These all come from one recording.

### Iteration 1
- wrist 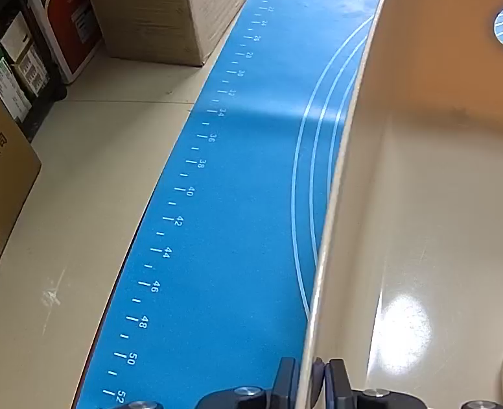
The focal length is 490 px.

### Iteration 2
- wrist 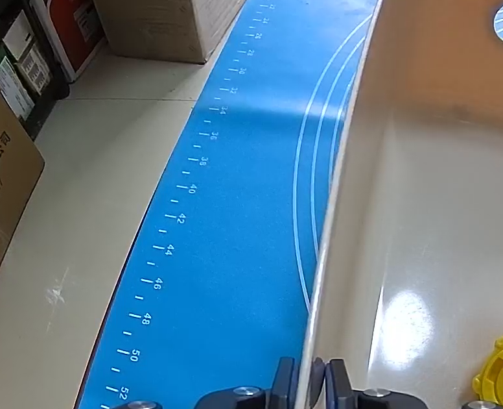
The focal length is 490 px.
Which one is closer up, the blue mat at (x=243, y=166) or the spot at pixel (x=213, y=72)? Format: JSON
{"value": "blue mat at (x=243, y=166)"}

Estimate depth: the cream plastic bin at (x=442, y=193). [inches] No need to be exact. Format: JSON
{"value_in": 10}

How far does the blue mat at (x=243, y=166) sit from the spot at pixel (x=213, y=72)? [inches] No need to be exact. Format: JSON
{"value_in": 3}

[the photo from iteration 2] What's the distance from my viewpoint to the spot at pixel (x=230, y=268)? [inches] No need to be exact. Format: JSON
{"value_in": 10}

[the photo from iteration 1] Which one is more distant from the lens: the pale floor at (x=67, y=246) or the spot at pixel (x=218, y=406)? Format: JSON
{"value": "pale floor at (x=67, y=246)"}

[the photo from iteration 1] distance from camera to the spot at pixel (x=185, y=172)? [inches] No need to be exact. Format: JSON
{"value_in": 11}

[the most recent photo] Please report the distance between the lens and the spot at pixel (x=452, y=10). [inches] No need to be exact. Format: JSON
{"value_in": 9}

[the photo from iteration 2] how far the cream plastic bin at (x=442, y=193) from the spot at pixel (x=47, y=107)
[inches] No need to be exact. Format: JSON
{"value_in": 37}

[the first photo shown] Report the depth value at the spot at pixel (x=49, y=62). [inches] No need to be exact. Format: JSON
{"value_in": 37}

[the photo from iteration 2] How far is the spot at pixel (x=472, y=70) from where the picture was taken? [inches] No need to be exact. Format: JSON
{"value_in": 10}

